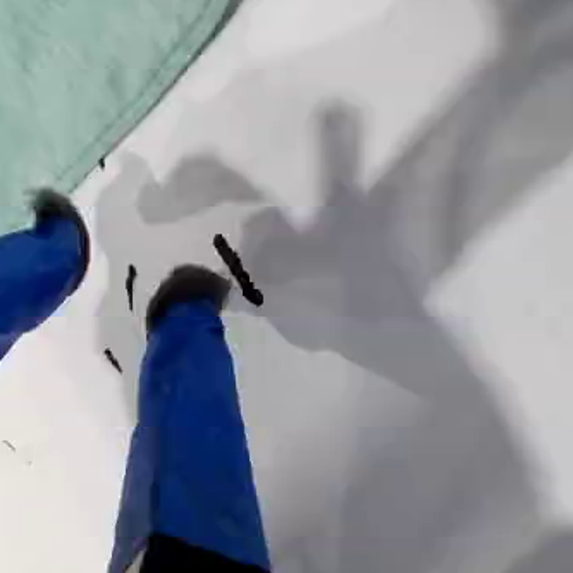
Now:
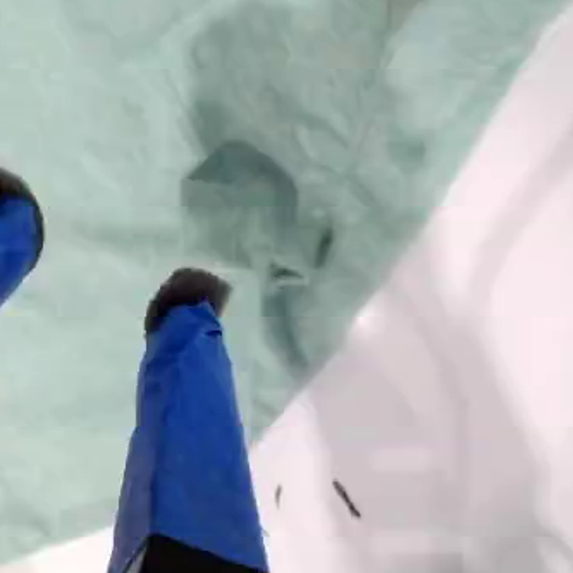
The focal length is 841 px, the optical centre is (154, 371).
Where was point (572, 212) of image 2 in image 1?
out of view
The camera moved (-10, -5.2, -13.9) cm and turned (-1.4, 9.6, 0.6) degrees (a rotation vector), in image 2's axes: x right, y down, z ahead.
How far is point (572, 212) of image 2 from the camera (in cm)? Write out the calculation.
Same point in image 1: out of view, so can't triangulate
Estimated depth ≈ 24.9 cm
